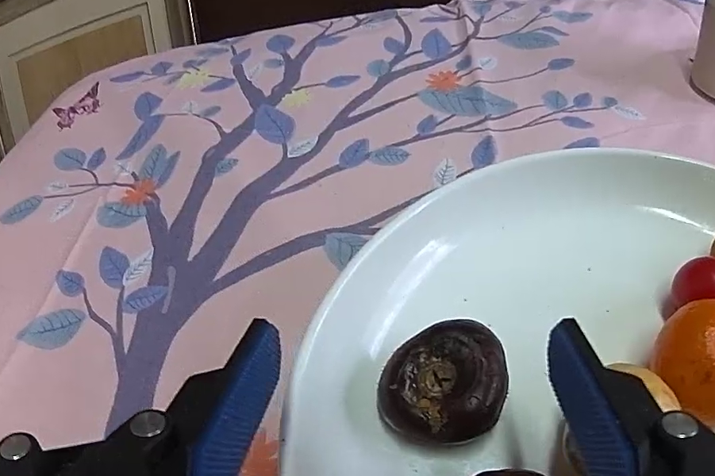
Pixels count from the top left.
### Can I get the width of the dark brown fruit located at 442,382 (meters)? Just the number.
0.043

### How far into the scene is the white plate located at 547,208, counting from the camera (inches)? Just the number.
8.7

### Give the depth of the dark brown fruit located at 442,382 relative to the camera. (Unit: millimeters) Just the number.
152

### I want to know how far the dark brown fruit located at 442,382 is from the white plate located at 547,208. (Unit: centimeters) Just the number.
10.3

